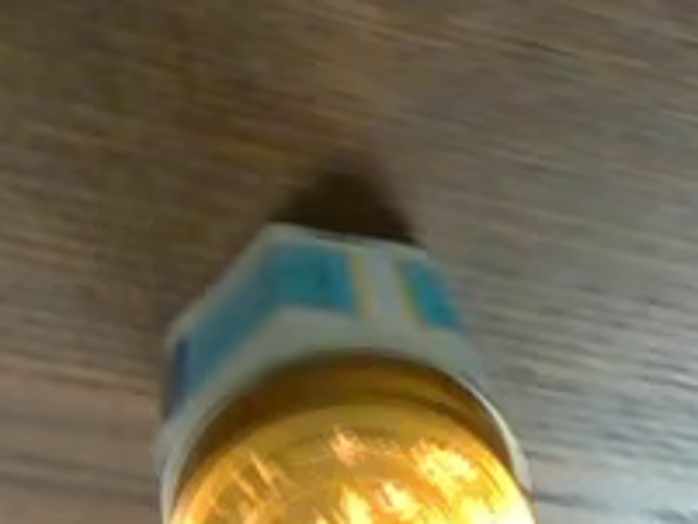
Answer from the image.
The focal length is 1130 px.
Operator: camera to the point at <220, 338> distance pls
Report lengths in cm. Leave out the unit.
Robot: 13.4
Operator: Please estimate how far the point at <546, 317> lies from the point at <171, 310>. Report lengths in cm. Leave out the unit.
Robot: 5.4
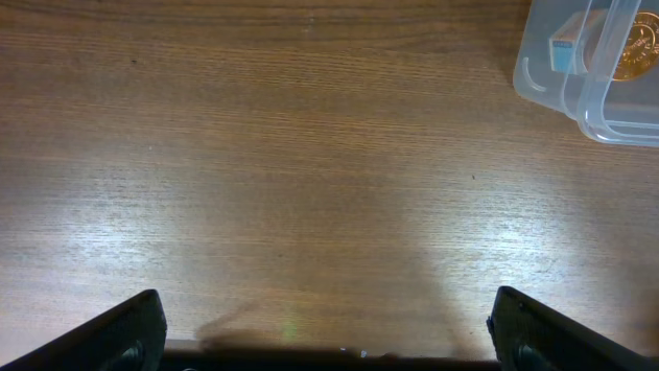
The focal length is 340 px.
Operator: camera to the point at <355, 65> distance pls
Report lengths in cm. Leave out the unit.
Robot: 25.1
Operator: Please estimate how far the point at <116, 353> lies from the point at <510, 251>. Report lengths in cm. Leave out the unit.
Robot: 32.3
